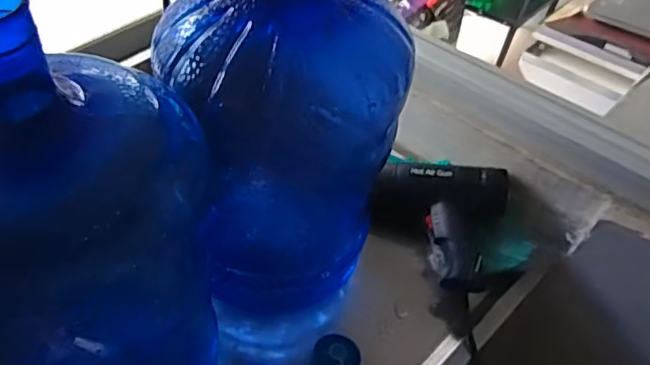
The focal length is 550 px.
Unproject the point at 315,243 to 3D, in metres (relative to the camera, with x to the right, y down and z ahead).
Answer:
(-0.016, 0.075, 0.693)

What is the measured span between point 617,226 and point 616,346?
225mm

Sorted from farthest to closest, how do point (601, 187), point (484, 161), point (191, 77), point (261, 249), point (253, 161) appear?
point (484, 161) → point (601, 187) → point (261, 249) → point (253, 161) → point (191, 77)

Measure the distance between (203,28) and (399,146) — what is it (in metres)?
0.525

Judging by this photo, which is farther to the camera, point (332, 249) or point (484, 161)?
point (484, 161)

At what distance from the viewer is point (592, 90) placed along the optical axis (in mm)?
1527

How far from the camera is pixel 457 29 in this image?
7.530 ft

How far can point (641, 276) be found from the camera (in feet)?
2.525

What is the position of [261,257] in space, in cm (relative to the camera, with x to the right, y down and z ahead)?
(-8.4, 9.6, 70.0)

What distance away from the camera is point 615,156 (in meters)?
0.757

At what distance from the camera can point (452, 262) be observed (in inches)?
29.81

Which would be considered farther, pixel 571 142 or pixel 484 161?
pixel 484 161

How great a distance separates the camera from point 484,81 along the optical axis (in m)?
0.831

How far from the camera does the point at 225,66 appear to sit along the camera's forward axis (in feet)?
1.541

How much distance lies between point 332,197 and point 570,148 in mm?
328

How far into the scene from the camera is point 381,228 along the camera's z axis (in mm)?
821

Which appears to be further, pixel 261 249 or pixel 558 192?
pixel 558 192

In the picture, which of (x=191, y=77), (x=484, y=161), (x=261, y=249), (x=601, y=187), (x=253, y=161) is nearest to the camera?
(x=191, y=77)

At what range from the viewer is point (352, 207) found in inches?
25.84

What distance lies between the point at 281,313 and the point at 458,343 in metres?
0.217

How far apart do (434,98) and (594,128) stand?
201 mm

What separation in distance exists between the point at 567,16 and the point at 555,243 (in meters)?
0.896

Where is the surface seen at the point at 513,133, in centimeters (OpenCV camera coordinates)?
(24.5, -6.7, 81.1)
